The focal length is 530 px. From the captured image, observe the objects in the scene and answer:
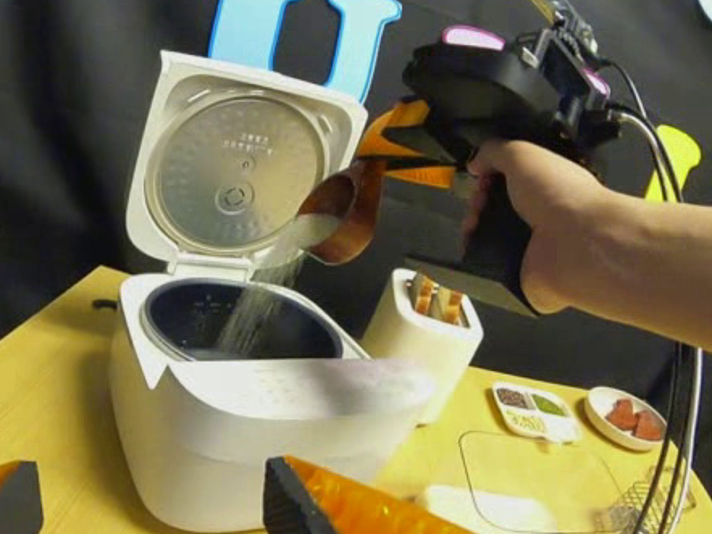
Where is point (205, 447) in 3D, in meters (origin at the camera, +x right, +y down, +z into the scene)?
(-0.092, 0.140, 0.320)

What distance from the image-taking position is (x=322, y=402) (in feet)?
1.16

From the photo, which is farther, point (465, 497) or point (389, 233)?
point (389, 233)

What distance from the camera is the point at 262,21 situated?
78.8cm

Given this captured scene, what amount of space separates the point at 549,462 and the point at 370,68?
76.5 cm

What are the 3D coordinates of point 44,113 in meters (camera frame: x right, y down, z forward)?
(-0.529, -0.313, 0.746)

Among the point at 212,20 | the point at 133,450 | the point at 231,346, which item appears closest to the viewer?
the point at 133,450

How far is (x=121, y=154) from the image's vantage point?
791mm

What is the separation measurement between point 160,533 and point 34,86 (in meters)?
0.83

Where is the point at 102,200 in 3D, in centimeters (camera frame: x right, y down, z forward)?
(-43.8, -13.3, 81.5)

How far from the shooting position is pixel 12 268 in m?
0.83

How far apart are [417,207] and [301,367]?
0.61 meters

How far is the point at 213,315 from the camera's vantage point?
1.908ft

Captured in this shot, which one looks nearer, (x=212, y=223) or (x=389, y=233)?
(x=212, y=223)

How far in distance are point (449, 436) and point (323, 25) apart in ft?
2.48

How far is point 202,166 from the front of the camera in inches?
19.93

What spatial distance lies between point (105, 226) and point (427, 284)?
0.57 m

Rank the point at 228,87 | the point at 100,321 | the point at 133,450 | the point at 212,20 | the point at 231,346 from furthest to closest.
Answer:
the point at 212,20 > the point at 100,321 > the point at 231,346 > the point at 228,87 > the point at 133,450

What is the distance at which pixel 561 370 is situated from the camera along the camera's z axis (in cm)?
108.0

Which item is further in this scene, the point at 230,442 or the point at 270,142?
the point at 270,142

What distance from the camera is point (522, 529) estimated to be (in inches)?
19.63

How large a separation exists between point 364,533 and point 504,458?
0.65 m

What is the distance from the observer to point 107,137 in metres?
0.78
